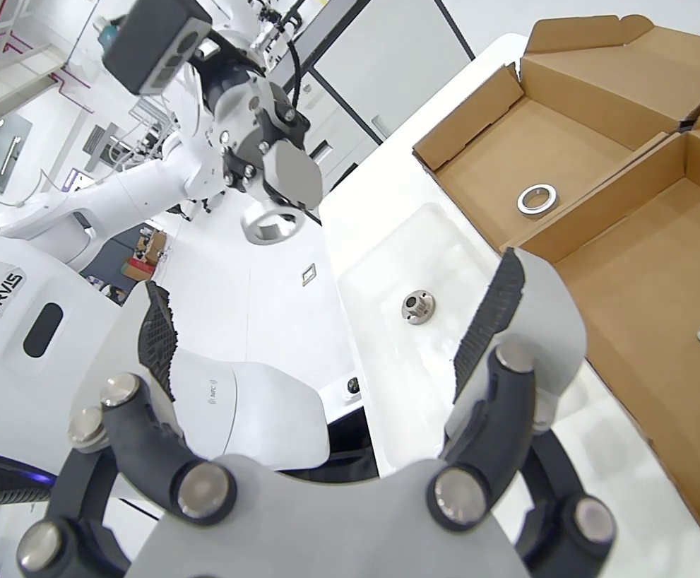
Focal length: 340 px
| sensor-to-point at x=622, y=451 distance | 31.3 cm |
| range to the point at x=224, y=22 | 28.6 cm |
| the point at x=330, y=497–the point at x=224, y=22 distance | 38.2 cm |
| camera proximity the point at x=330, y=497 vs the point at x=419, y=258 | the point at x=330, y=497 |
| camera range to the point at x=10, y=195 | 474.8 cm |
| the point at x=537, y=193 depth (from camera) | 48.0 cm |
